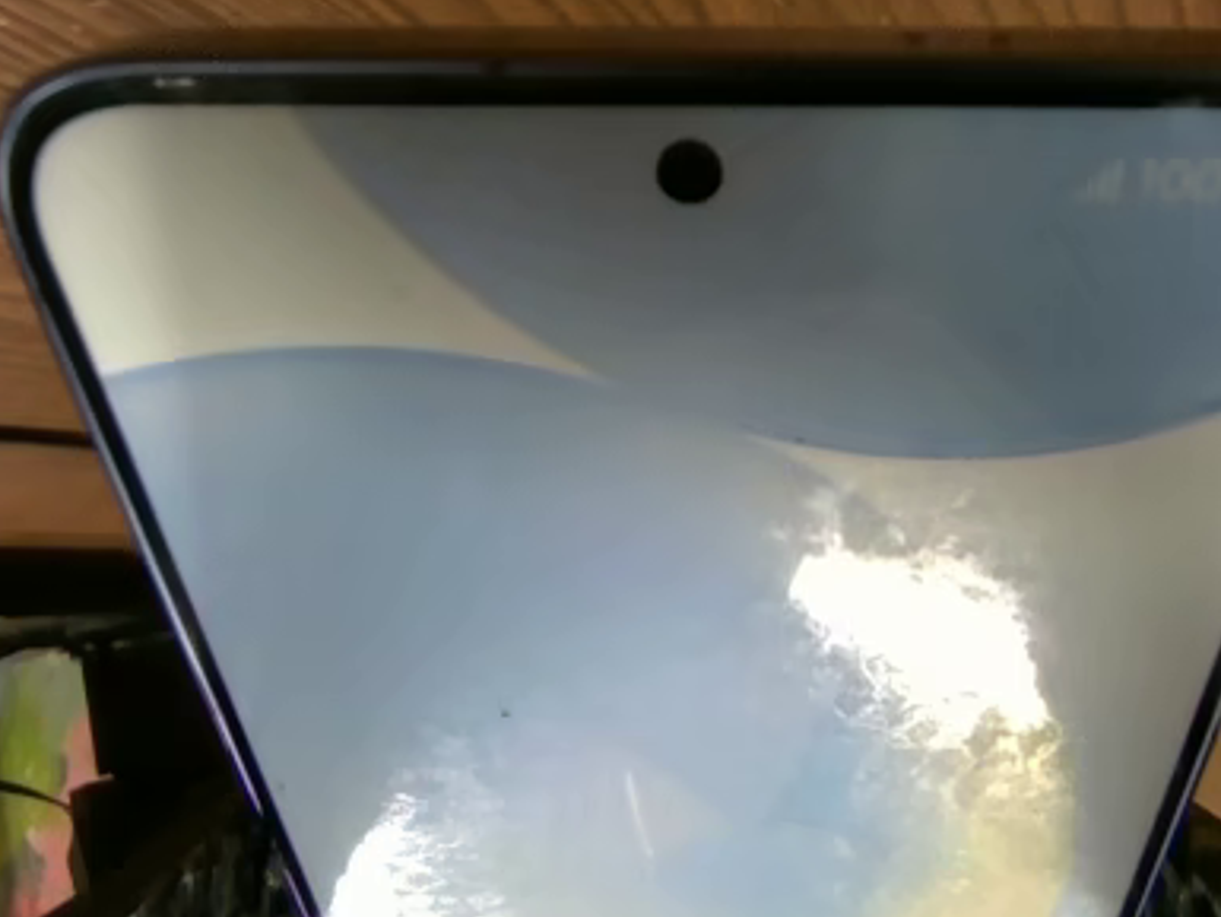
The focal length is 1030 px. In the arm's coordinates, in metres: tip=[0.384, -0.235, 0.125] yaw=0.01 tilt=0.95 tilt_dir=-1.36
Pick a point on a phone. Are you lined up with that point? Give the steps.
Phone: at (715, 401)
Where the gripper would land if it went straight down: (725, 842)
Offset right in the picture ≈ 0.008 m
Offset up in the picture ≈ 0.036 m
Picture right, in the arm's axes = (cos(yaw), sin(yaw)) = (cos(0.01), sin(0.01)) = (1.000, 0.010)
Picture up, in the arm's axes = (-sin(yaw), cos(yaw)) = (-0.010, 1.000)
Move = offset right × picture right + offset up × picture up = 0.008 × (1.000, 0.010) + 0.036 × (-0.010, 1.000) = (0.008, 0.036) m
Target = tip + move = (0.384, -0.235) + (0.008, 0.036) = (0.392, -0.199) m
Distance to move = √(0.008² + 0.036²) = 0.037 m
Lined up (within 0.02 m)? 0.037 ≥ 0.02, so no
